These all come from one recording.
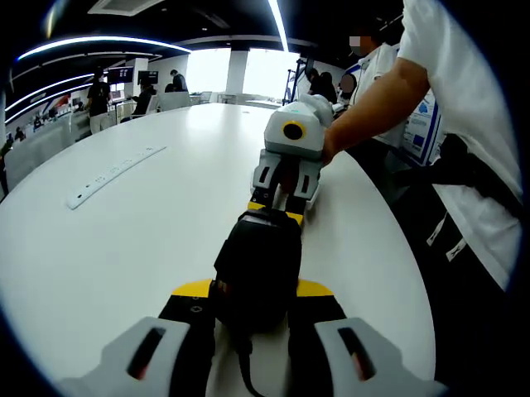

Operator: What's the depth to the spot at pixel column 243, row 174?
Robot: Measured from the camera, the spot at pixel column 243, row 174 is 32.2 centimetres away.
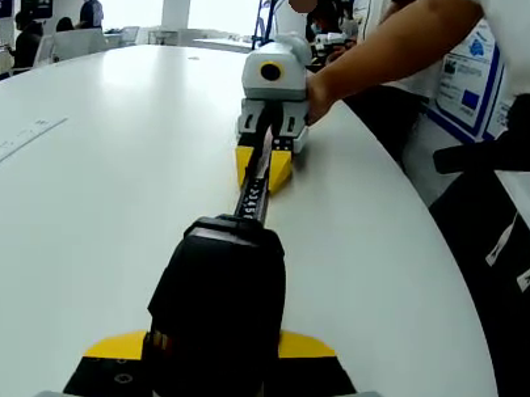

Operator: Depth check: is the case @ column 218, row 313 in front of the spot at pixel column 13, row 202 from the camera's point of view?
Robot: Yep.
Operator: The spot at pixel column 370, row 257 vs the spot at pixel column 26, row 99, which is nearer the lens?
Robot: Of the spot at pixel column 370, row 257 and the spot at pixel column 26, row 99, the one in front from the camera's view is the spot at pixel column 370, row 257.
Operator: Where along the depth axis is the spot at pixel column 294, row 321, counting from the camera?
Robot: The distance from the camera to the spot at pixel column 294, row 321 is 16.7 centimetres.
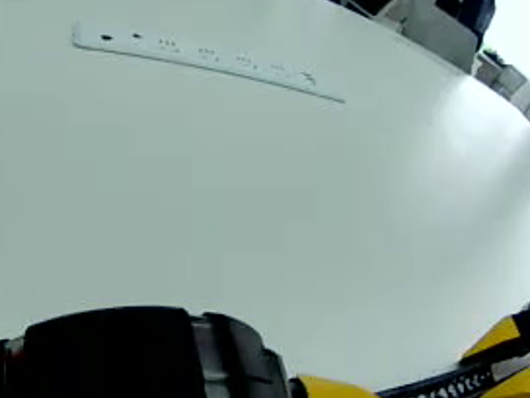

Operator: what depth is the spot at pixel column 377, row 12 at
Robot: The distance from the camera to the spot at pixel column 377, row 12 is 255.0 centimetres.
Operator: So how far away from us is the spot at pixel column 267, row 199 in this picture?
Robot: The camera sees the spot at pixel column 267, row 199 at a depth of 26.4 centimetres.
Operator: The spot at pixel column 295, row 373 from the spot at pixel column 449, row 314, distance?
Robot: The 3D distance between the spot at pixel column 295, row 373 and the spot at pixel column 449, row 314 comes to 14.9 centimetres.
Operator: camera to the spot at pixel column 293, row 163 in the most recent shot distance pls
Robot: From the lens, the spot at pixel column 293, row 163 in the most recent shot is about 31.1 centimetres away.
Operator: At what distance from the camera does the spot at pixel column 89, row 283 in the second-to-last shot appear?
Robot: The distance from the camera to the spot at pixel column 89, row 283 in the second-to-last shot is 14.7 centimetres.
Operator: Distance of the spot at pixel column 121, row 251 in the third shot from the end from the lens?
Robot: In camera coordinates, the spot at pixel column 121, row 251 in the third shot from the end has a depth of 14.1 centimetres.
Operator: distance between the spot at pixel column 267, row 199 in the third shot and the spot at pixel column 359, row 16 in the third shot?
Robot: The actual distance between the spot at pixel column 267, row 199 in the third shot and the spot at pixel column 359, row 16 in the third shot is close to 98.3 centimetres.
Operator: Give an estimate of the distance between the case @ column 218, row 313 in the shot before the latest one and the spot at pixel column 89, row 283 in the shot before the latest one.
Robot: In the real scene, the case @ column 218, row 313 in the shot before the latest one and the spot at pixel column 89, row 283 in the shot before the latest one are separated by 12.1 centimetres, point to point.
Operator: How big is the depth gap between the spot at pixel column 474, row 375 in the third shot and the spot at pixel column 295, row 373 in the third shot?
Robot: The front-to-back separation from the spot at pixel column 295, row 373 in the third shot back to the spot at pixel column 474, row 375 in the third shot is 3.6 centimetres.
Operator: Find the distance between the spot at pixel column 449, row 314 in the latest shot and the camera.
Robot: The scene depth at the spot at pixel column 449, row 314 in the latest shot is 27.2 centimetres.
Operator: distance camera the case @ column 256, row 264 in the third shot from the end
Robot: The distance between the lens and the case @ column 256, row 264 in the third shot from the end is 8.4 centimetres.
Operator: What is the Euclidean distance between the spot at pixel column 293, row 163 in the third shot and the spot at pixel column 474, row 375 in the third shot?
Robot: The straight-line distance between the spot at pixel column 293, row 163 in the third shot and the spot at pixel column 474, row 375 in the third shot is 20.0 centimetres.
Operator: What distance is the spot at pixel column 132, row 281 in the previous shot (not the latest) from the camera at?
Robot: The camera is separated from the spot at pixel column 132, row 281 in the previous shot (not the latest) by 16.0 centimetres.
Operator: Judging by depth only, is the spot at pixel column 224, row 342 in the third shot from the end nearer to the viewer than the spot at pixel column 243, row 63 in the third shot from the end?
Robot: Yep.
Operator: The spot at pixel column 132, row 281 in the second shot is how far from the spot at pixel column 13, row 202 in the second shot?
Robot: As the crow flies, the spot at pixel column 13, row 202 in the second shot to the spot at pixel column 132, row 281 in the second shot is 15.6 centimetres.
